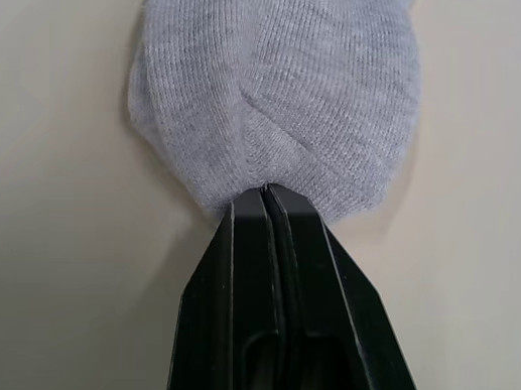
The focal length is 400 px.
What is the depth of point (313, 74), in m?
0.103
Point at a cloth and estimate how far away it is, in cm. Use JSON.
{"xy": [275, 75], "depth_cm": 10.1}
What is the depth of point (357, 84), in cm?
10.5
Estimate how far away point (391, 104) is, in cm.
10.6
